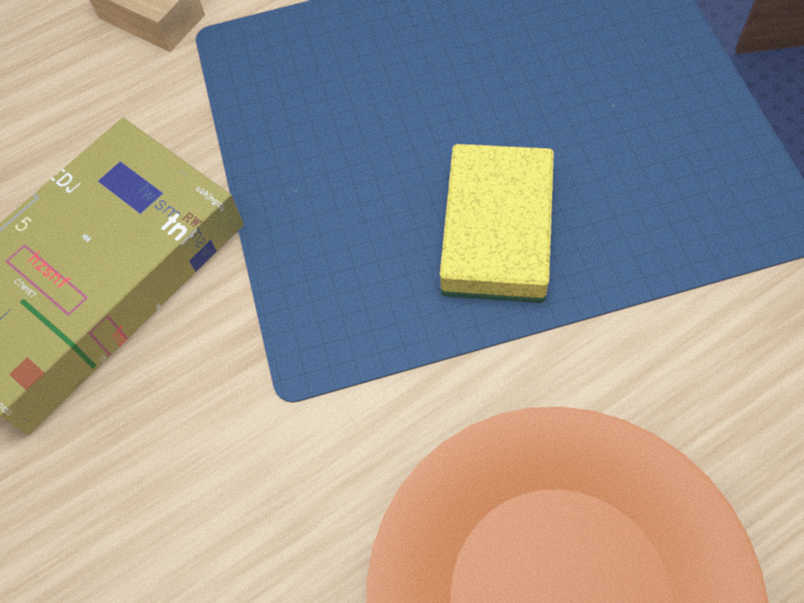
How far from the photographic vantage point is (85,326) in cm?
48.0

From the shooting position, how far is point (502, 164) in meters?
0.524

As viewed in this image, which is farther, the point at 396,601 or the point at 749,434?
the point at 749,434

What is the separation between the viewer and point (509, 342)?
50.1 centimetres

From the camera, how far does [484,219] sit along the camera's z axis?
1.664 ft

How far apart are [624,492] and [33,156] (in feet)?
1.457

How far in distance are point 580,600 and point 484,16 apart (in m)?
0.404

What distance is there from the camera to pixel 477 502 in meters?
0.453

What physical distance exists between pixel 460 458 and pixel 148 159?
0.876ft

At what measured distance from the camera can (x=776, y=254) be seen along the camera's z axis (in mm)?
514

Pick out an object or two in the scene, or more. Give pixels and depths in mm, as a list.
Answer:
- sponge (498, 224): 505 mm

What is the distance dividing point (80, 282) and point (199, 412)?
0.337 ft

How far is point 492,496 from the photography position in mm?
454

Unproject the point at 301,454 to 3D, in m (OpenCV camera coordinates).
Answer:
(-0.057, 0.086, 0.478)

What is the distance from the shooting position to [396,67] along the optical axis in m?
0.599

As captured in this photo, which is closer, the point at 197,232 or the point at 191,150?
the point at 197,232

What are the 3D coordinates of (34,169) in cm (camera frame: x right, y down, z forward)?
(-25.1, -9.0, 58.1)
